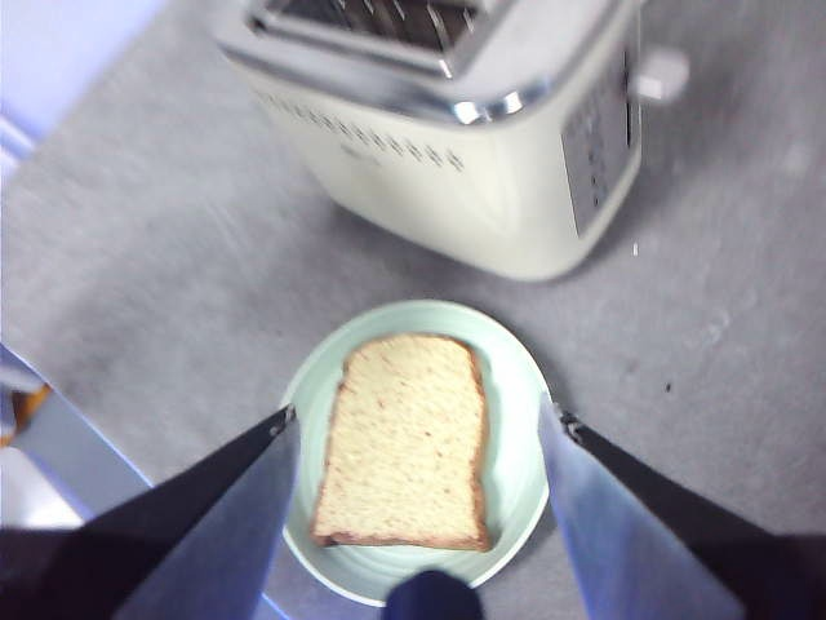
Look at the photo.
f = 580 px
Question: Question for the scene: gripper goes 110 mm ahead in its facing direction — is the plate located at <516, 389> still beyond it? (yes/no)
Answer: Yes

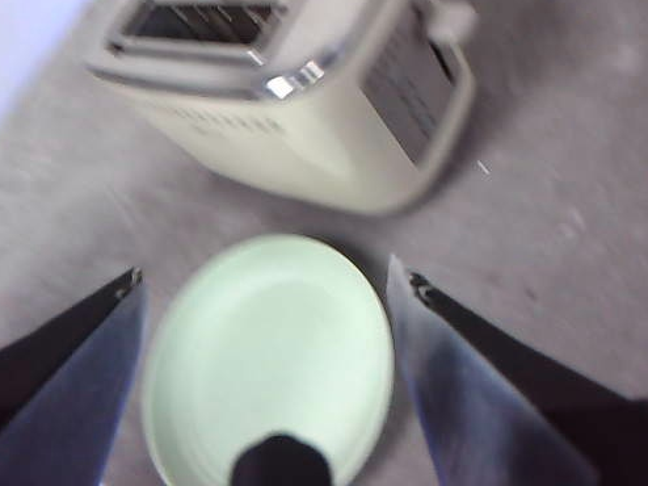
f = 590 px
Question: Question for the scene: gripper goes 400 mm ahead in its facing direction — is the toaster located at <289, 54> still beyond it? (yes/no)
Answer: No

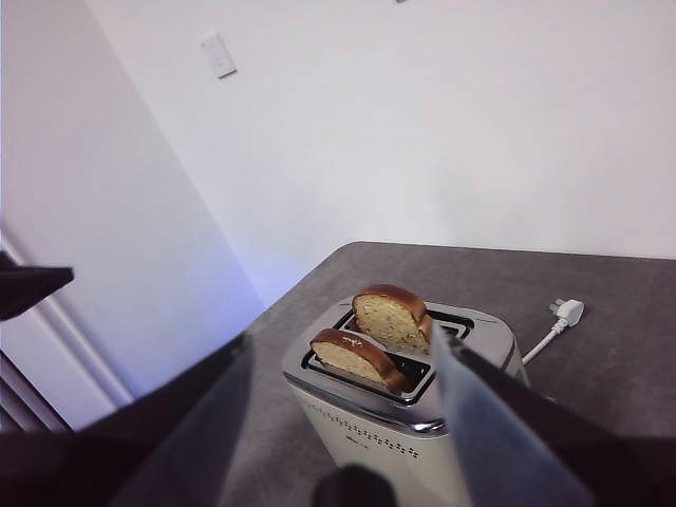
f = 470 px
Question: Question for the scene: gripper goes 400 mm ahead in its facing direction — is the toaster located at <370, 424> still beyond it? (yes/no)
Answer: No

